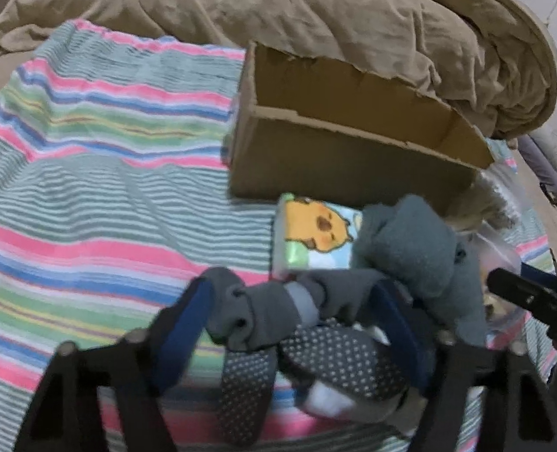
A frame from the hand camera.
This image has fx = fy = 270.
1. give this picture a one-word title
tidying
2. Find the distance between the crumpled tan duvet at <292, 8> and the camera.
10.8 inches
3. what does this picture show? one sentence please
a black gripper reaches toward a pile of soft grey items beside an open cardboard box on a striped blanket.
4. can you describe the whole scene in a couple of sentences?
a striped blanket in pink, blue, green and white is spread out, with an open brown cardboard box on it and crumpled tan fabric behind. in front of the box are some soft grey items, a spotted dark grey fabric piece and a small block with an orange animal face on it. black gripper fingers show blurry in the foreground, and another dark gripper-like part comes in from the right.
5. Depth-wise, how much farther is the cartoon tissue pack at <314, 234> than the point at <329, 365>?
1.5 inches
